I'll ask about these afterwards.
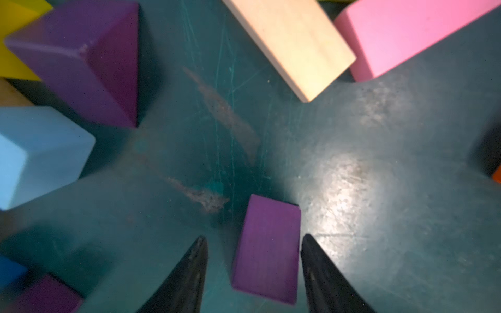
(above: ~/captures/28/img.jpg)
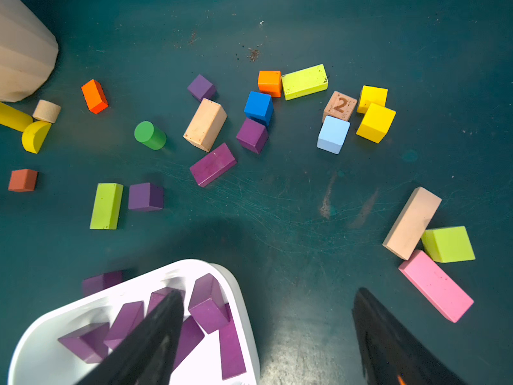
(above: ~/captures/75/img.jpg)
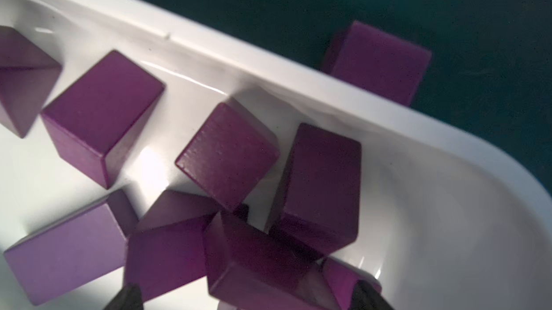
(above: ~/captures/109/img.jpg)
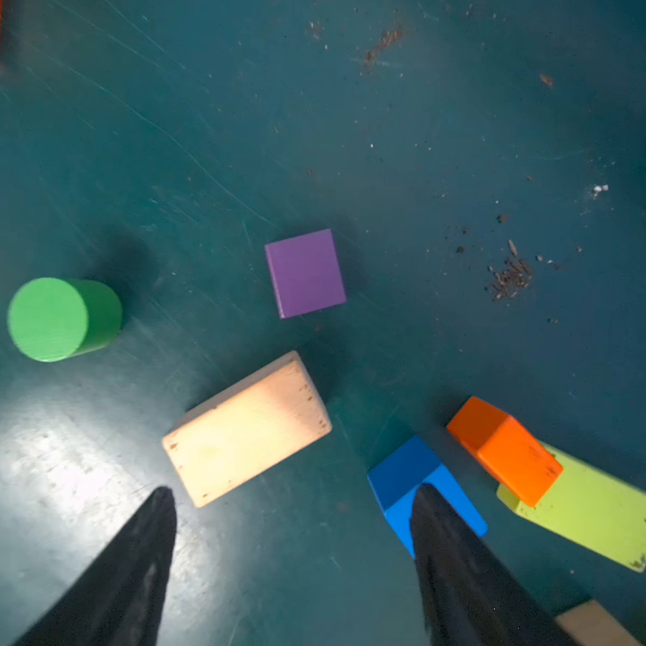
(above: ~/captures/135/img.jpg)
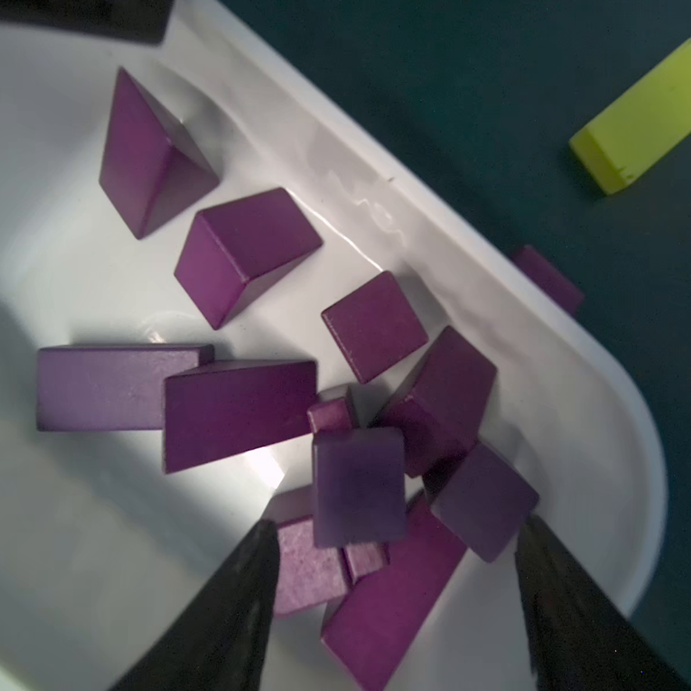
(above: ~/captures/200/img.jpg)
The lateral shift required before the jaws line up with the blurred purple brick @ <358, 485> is 1.0 cm to the left.
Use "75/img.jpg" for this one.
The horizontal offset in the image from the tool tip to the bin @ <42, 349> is 24.3 cm to the left.
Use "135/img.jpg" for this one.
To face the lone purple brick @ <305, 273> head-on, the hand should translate 0.8 cm to the right and 3.3 cm up.
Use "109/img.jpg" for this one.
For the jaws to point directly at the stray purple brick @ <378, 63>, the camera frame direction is up.
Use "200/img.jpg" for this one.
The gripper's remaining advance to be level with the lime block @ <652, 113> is 12.4 cm.
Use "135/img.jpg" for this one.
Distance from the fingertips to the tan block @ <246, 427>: 4.4 cm.
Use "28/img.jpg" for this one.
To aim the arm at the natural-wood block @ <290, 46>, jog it 1.5 cm to the right and 9.1 cm up.
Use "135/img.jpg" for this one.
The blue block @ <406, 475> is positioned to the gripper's right.
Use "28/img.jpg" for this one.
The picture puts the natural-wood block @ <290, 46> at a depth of 7.1 cm.
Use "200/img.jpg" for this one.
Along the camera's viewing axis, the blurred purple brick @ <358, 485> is 12.6 cm out.
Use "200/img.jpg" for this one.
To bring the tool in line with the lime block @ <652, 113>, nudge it right.
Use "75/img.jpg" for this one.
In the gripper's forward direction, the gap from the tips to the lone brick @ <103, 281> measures 12.4 cm.
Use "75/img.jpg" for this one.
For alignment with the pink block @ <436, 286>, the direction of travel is right.
